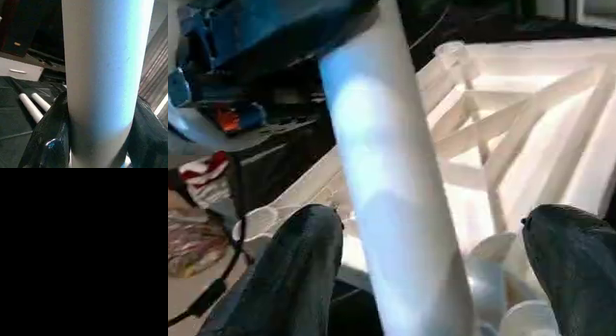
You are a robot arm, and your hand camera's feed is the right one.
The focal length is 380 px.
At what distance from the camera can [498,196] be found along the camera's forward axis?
350 mm

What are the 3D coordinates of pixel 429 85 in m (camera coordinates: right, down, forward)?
(0.056, -0.122, 0.570)

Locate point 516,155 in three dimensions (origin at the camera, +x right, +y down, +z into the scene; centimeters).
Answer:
(13.0, -1.3, 39.5)

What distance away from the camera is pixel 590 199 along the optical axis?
0.313m

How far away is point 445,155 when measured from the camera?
423mm

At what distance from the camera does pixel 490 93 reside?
0.505 metres

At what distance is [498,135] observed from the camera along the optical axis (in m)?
0.439

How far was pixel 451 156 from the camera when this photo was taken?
42.4cm

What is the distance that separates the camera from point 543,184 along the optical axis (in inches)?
13.60

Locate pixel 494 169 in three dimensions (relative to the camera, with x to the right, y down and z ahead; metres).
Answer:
(0.102, 0.002, 0.373)

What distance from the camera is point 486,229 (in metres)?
0.308

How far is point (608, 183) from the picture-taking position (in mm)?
324
